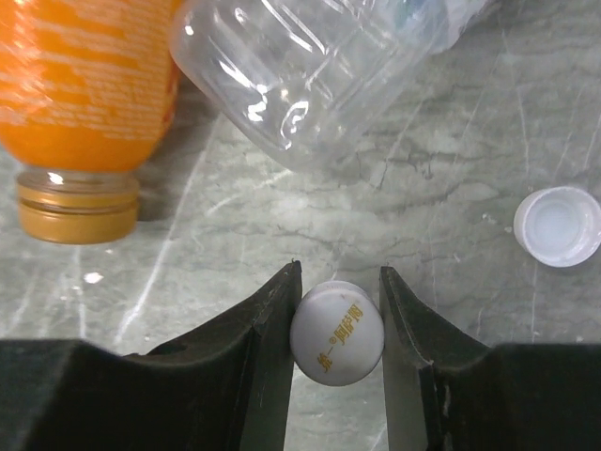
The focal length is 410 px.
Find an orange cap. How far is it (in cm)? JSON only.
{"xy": [68, 218], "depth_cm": 14.8}
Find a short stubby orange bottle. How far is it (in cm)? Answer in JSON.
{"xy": [73, 70], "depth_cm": 12.8}
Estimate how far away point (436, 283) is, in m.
0.18
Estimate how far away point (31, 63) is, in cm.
12.4
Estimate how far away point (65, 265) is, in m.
0.19
